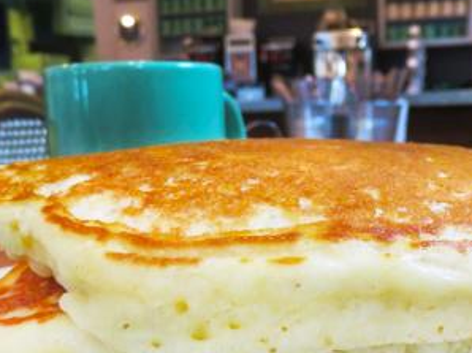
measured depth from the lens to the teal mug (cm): 39.3
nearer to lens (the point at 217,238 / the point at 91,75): point at 217,238
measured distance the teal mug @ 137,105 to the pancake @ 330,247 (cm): 17.6
